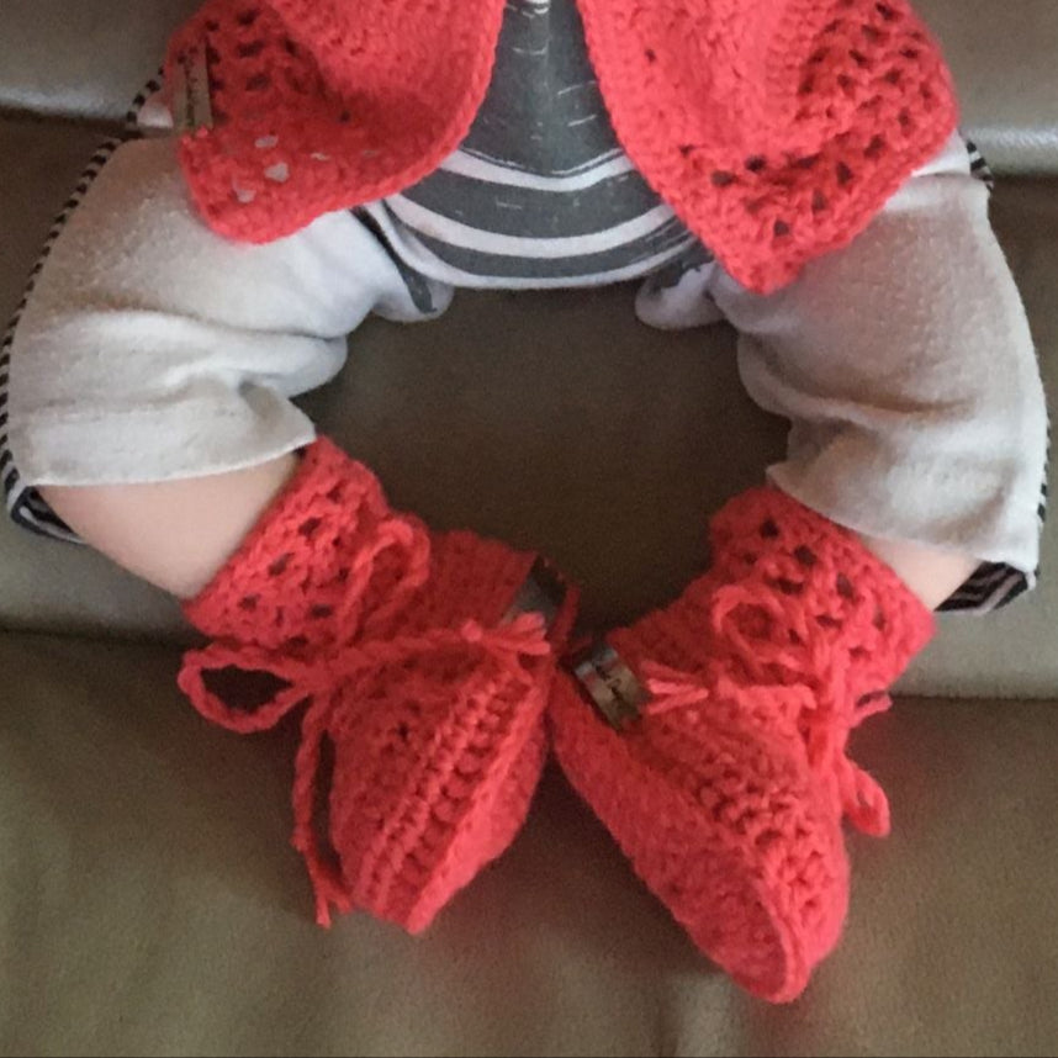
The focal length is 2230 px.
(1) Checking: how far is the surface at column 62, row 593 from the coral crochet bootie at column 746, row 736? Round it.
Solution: about 0.16 meters
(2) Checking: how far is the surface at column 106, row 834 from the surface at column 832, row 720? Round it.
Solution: about 0.15 meters
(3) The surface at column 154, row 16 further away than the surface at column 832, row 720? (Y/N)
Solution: Y
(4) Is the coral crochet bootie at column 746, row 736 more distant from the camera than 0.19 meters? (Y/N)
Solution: Y
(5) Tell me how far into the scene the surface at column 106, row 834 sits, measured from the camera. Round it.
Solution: about 0.47 meters
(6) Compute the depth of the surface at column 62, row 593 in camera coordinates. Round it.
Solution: about 0.51 meters
